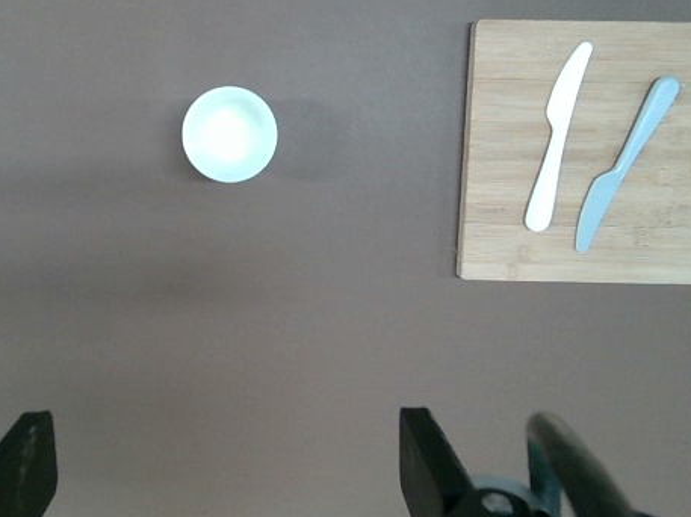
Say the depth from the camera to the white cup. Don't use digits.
forty-nine centimetres

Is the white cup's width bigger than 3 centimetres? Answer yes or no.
yes

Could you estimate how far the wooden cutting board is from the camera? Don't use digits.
fifty-four centimetres

